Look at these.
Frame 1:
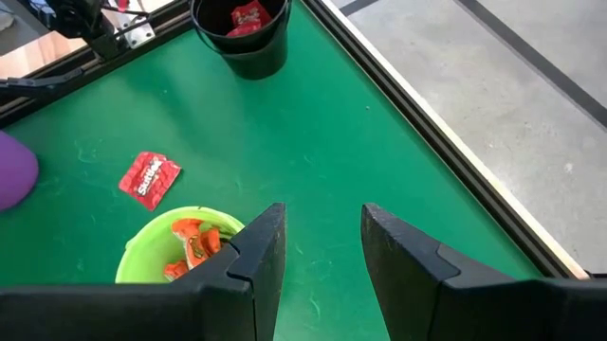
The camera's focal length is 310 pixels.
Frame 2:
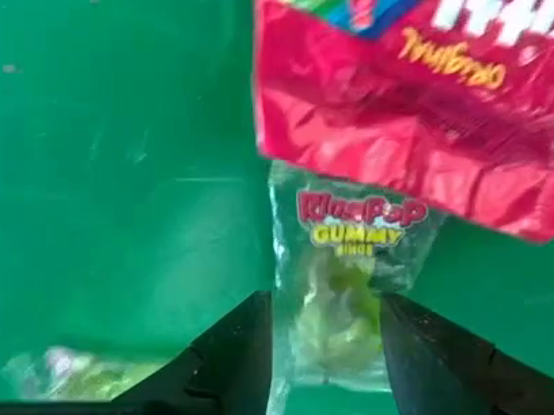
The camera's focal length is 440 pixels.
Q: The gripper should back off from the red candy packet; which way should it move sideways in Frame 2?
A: Left
